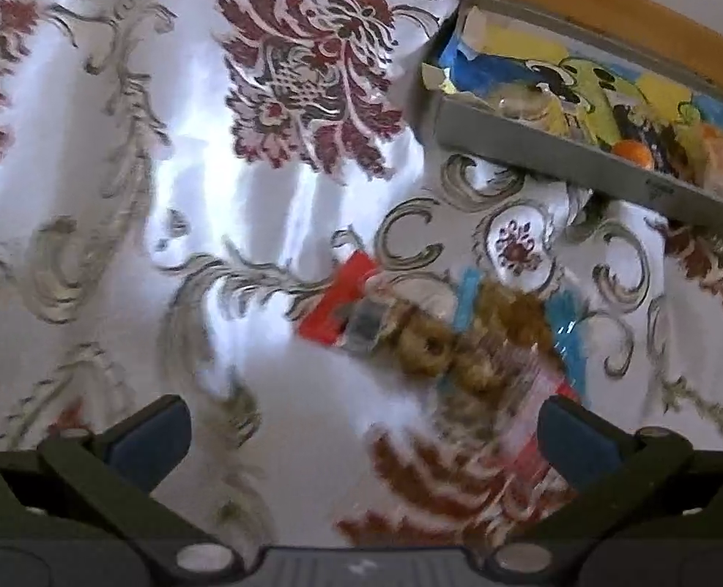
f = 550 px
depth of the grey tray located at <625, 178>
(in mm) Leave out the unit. 344
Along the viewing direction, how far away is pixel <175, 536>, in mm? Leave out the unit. 67
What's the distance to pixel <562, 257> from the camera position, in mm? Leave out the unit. 325
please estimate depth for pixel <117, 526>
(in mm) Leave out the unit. 67
